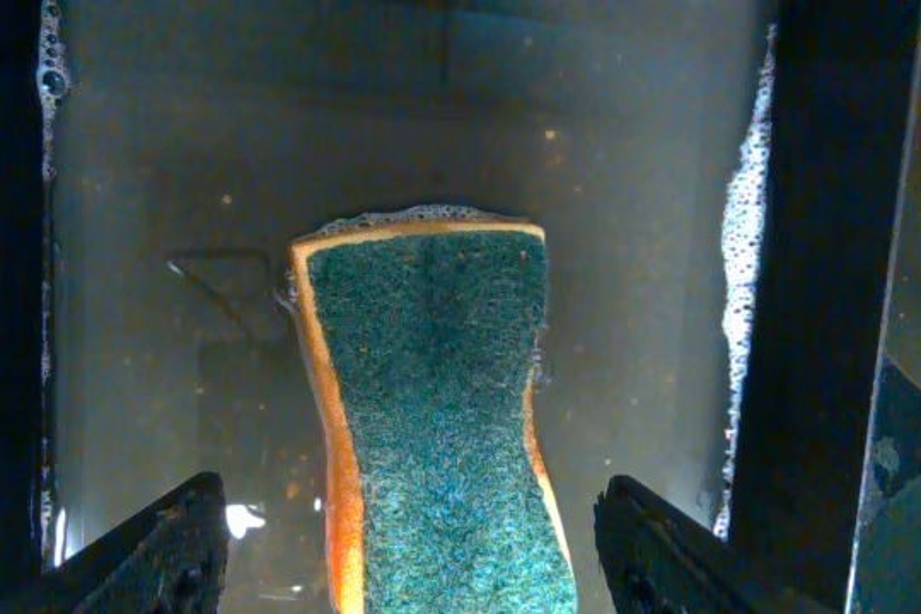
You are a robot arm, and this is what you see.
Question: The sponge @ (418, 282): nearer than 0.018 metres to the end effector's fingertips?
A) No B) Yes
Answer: A

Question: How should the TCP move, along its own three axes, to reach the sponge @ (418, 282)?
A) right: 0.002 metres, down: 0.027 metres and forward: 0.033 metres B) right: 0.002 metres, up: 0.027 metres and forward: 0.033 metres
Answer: B

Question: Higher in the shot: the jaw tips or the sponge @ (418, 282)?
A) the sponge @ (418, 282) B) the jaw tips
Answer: A

